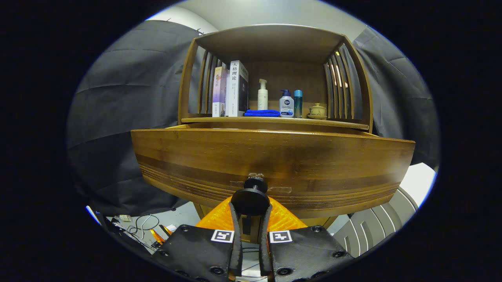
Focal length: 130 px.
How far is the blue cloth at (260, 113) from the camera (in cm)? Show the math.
True size: about 13.3 cm
Opposite edges: (244, 113), (279, 113)
Apparent size = 279 - 244 = 35 px
Distance = focal length * true size / apparent size = 130 * 13.3 / 35 = 49.4 cm
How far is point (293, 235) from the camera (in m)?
0.06
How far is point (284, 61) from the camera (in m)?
0.53
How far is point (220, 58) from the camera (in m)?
0.48
